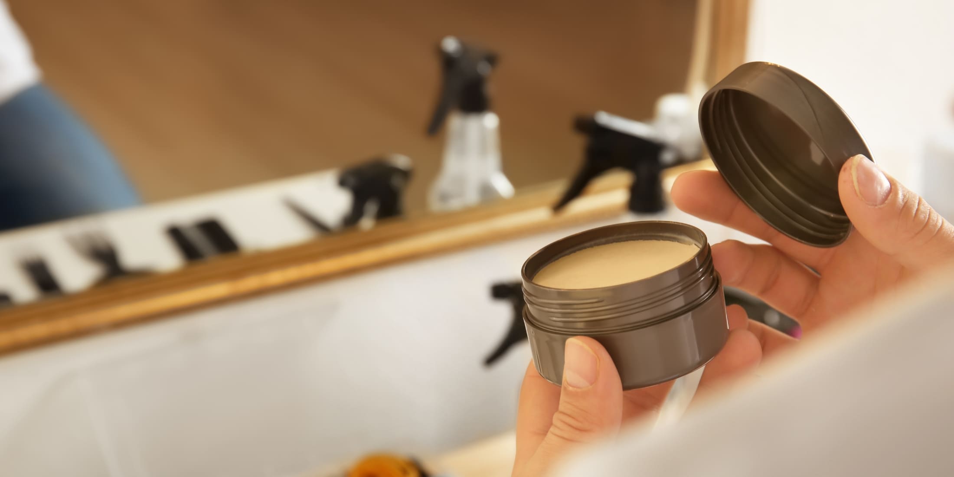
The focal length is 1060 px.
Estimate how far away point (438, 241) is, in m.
0.659
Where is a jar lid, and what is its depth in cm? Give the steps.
Pixel: (781, 149)
Endpoints: (733, 70), (841, 242)
Apparent span = √((841 - 733)² + (242 - 70)²) = 203 px
True span ≈ 8.6 cm
Depth = focal length · true span / apparent span = 1060 · 8.6 / 203 = 44.9 cm
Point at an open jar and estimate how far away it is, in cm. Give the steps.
Pixel: (630, 309)
Endpoints: (525, 307), (723, 305)
Apparent span = √((723 - 525)² + (307 - 305)²) = 198 px
True span ≈ 7.5 cm
Depth = focal length · true span / apparent span = 1060 · 7.5 / 198 = 40.2 cm
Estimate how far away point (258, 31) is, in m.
0.568
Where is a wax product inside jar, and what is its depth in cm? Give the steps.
Pixel: (613, 263)
Endpoints: (533, 279), (697, 248)
Apparent span = √((697 - 533)² + (279 - 248)²) = 167 px
True span ≈ 6.9 cm
Depth = focal length · true span / apparent span = 1060 · 6.9 / 167 = 43.8 cm
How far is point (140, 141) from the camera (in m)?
0.561
